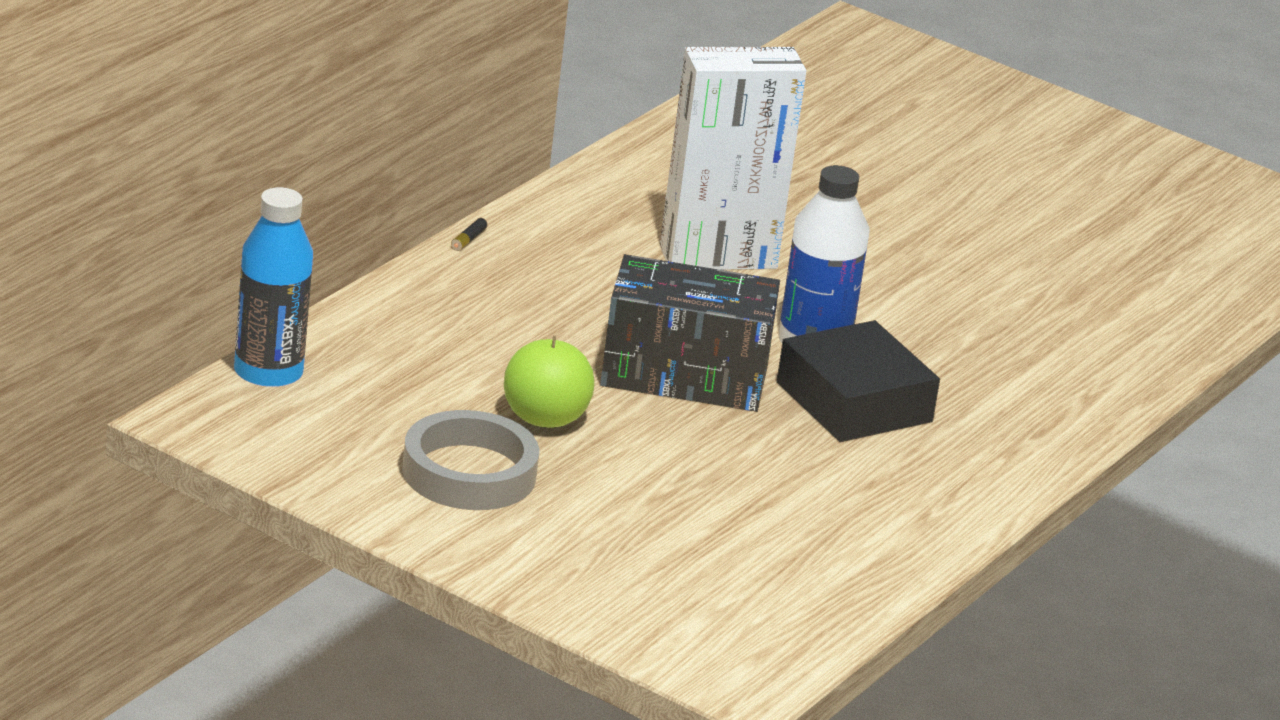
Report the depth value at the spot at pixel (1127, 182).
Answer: 3.61 meters
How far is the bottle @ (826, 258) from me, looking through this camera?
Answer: 3.26 meters
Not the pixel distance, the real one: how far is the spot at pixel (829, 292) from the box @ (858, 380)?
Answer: 0.10 meters
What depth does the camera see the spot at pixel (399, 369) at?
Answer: 3.22 meters
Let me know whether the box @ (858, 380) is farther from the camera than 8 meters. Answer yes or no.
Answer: No
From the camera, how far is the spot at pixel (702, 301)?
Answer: 3.20 meters
